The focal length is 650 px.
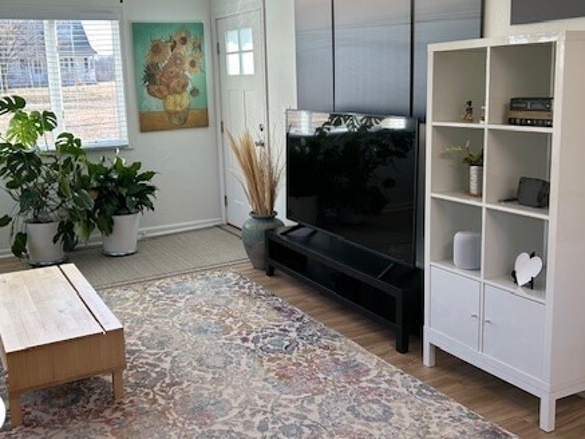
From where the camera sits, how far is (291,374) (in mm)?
3174

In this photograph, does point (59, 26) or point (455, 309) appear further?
point (59, 26)

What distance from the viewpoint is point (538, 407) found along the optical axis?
2.85 meters

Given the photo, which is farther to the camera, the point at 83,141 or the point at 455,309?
the point at 83,141

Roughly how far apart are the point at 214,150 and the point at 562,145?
4.11 m

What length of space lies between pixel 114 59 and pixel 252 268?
7.55 feet

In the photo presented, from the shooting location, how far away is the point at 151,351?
11.3 ft

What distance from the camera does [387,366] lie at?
3.26 metres

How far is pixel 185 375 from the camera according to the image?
10.4 feet

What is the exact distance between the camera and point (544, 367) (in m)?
2.65

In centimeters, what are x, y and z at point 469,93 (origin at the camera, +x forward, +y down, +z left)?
(316, -61, -85)

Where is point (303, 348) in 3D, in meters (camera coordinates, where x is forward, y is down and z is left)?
(3.46, 0.68, -0.05)

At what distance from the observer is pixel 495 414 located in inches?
111

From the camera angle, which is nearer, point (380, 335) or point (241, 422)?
point (241, 422)

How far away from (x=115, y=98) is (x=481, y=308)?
12.9 feet

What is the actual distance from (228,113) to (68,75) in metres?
1.44

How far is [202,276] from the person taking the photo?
185 inches

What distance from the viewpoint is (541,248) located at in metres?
3.03

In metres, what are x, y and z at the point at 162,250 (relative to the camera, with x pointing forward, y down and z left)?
(5.42, 0.26, 1.09)

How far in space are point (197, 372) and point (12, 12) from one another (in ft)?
11.5

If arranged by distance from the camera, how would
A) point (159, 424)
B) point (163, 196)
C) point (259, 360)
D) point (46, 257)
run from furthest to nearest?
point (163, 196) → point (46, 257) → point (259, 360) → point (159, 424)

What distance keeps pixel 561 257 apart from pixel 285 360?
143cm

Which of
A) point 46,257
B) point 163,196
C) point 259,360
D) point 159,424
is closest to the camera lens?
point 159,424
